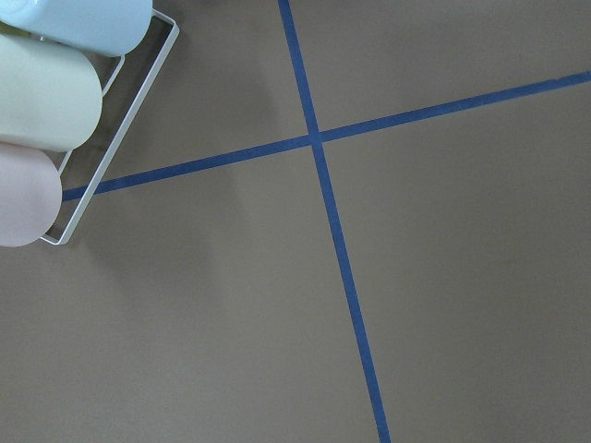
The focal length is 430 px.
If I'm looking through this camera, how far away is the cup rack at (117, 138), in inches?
roughly 15.2 inches
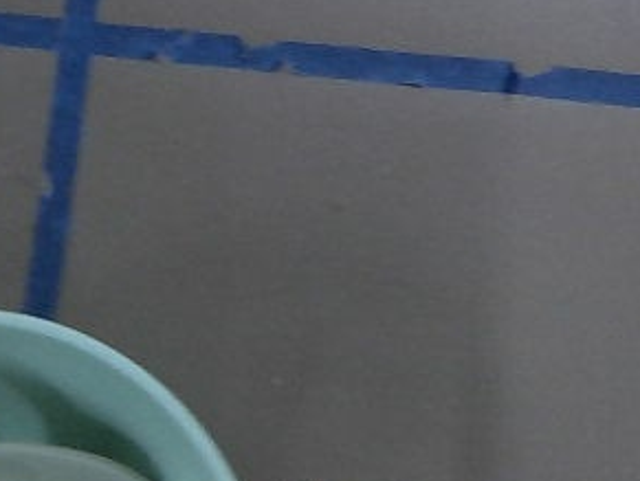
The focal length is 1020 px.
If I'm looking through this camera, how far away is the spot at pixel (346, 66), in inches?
roughly 11.5 inches
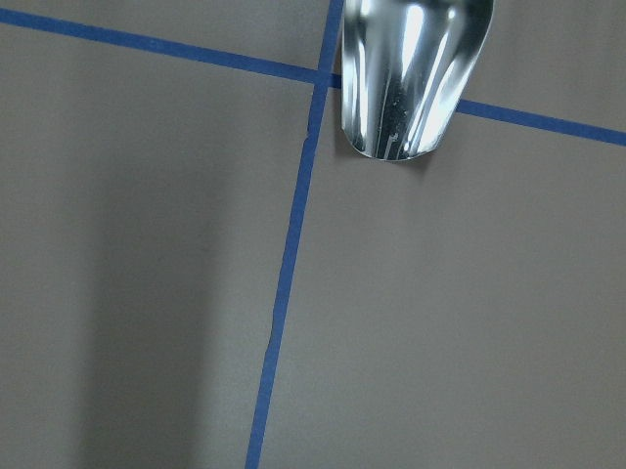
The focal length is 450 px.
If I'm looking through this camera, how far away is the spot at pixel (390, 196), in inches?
roughly 13.2 inches
